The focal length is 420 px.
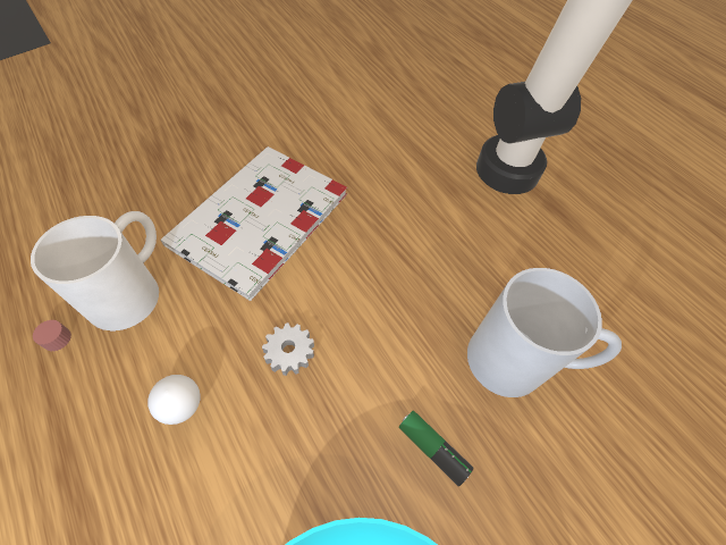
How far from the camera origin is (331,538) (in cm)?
31.1

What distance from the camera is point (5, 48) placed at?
0.518 metres

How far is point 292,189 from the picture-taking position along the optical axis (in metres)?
0.531

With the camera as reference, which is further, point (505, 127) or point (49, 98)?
point (49, 98)

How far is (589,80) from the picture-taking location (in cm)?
71.3

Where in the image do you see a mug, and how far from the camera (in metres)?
(546, 323), 0.414 metres

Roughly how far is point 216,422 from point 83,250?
217 millimetres

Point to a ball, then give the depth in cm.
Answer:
(174, 399), 35.9 cm

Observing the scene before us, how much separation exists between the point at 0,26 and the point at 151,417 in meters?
0.500

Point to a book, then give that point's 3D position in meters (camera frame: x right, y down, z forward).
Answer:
[255,221], at (-0.127, -0.060, 0.500)

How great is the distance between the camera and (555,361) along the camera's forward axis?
332mm

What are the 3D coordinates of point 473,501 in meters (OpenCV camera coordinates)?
(0.096, 0.198, 0.366)

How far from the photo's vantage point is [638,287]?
493 mm

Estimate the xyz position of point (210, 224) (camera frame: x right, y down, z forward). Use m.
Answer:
(-0.179, -0.057, 0.495)

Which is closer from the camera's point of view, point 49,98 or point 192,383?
point 192,383

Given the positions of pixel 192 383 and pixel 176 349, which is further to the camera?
pixel 176 349

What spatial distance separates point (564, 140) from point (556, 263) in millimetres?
232

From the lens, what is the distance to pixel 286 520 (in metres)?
0.351

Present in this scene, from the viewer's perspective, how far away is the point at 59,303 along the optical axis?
0.446 metres

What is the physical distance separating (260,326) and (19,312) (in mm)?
249
